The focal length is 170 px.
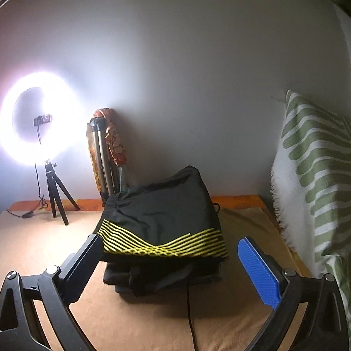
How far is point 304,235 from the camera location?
0.33 m

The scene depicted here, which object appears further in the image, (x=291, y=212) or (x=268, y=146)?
(x=268, y=146)

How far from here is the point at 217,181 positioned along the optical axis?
0.59 m

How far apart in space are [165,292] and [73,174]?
0.52 m

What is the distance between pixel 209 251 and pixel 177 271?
0.07 metres

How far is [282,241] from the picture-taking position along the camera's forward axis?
1.256ft

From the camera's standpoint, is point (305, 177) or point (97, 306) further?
point (305, 177)

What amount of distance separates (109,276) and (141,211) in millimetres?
160

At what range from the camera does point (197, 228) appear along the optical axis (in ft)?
0.95

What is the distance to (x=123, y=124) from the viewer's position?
1.549 ft

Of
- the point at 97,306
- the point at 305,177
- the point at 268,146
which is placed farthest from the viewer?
the point at 268,146

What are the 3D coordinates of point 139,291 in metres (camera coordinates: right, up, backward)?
(-0.062, -0.205, -0.235)

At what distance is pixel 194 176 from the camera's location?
38.9 cm

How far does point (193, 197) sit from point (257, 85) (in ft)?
1.36

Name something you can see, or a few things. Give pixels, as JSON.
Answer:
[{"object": "green-striped pillow", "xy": [329, 183]}]

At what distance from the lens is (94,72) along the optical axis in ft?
1.27

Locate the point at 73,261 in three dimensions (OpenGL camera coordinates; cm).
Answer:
(-5.4, -4.6, -6.7)

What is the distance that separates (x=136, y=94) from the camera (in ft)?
1.43
